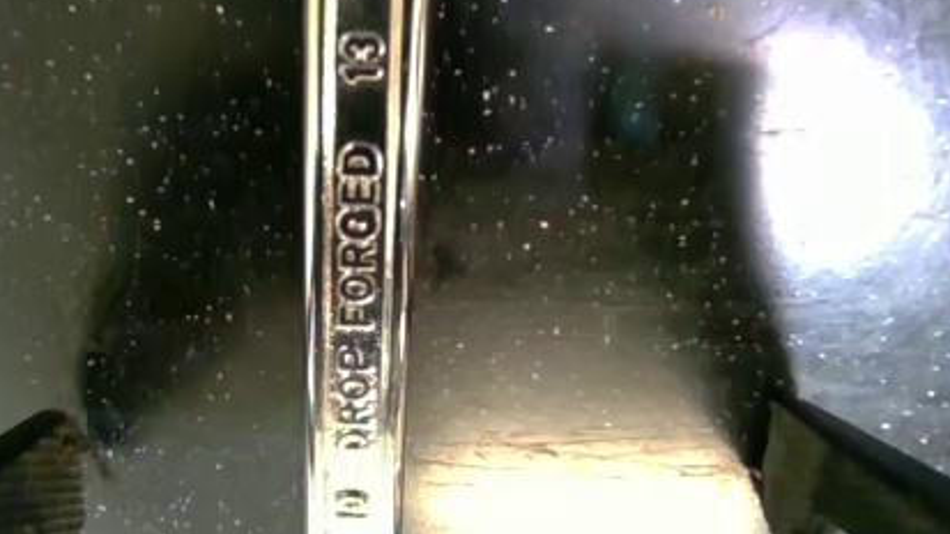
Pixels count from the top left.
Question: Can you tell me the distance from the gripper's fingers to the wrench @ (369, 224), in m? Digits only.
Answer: 0.032

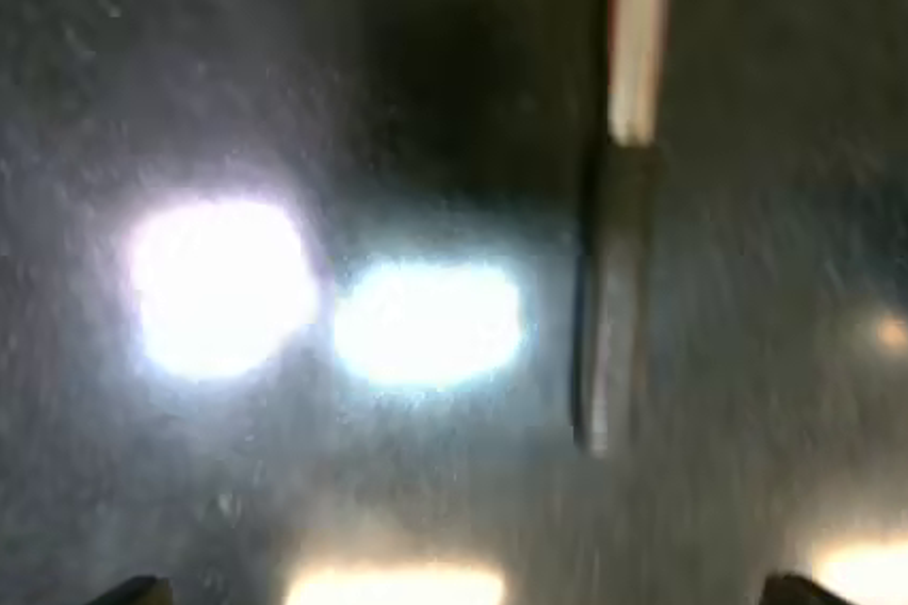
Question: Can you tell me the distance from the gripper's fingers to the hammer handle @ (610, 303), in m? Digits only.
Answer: 0.110

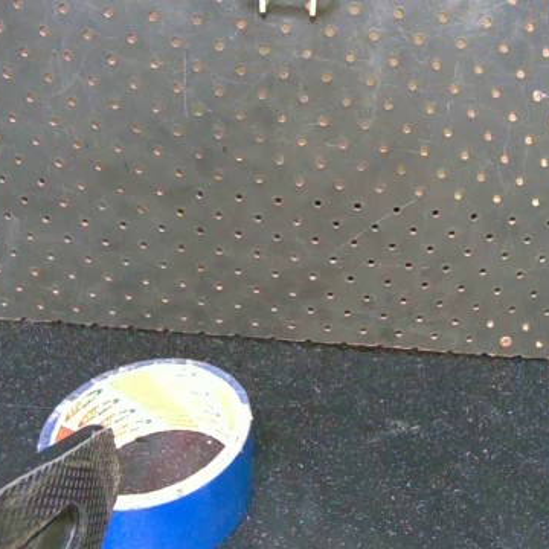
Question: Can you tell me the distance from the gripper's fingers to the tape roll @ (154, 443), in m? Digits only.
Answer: 0.218

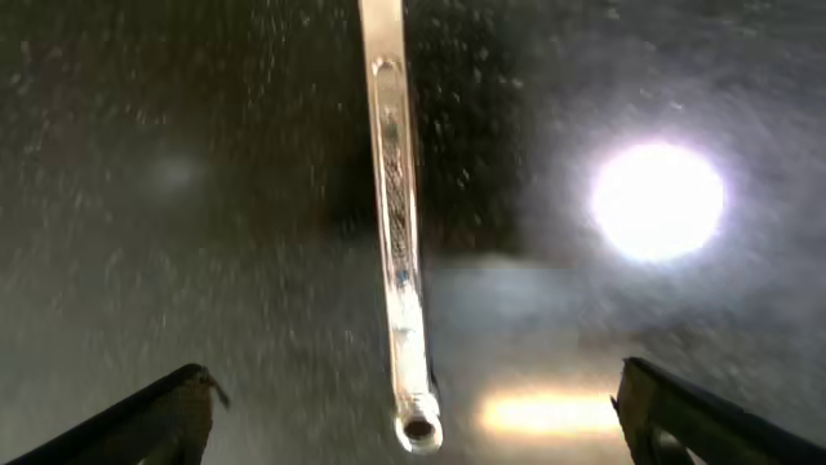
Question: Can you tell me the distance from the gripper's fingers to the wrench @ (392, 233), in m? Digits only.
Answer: 0.061

